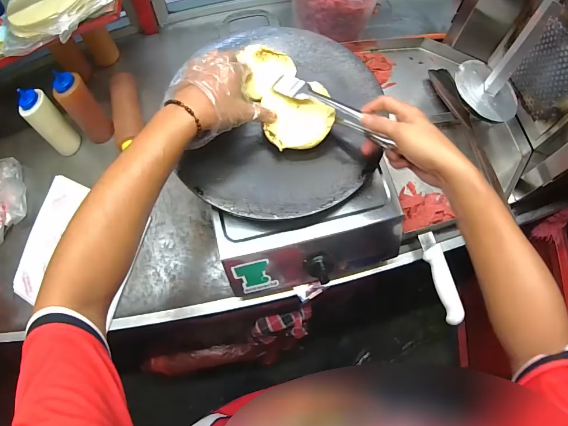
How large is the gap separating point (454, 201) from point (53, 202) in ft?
2.433

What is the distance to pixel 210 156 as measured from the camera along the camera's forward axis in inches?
20.08

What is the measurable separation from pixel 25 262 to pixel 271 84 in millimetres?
601

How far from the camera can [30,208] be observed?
625mm

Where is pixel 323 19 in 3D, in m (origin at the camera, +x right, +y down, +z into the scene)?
(0.079, -0.398, 0.652)

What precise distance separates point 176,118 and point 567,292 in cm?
87.3

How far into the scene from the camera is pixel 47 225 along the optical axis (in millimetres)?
619

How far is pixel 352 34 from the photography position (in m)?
0.705

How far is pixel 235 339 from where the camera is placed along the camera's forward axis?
1.129 m

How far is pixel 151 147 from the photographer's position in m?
0.362

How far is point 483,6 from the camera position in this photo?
0.647 meters

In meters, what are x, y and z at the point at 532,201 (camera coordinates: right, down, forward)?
(0.530, -0.020, 0.626)

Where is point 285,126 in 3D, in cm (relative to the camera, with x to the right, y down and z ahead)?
(0.2, -11.9, 47.9)

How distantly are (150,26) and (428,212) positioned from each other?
2.459ft

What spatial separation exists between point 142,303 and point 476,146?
680 mm

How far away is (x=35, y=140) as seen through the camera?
2.281ft

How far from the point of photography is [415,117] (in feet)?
1.269
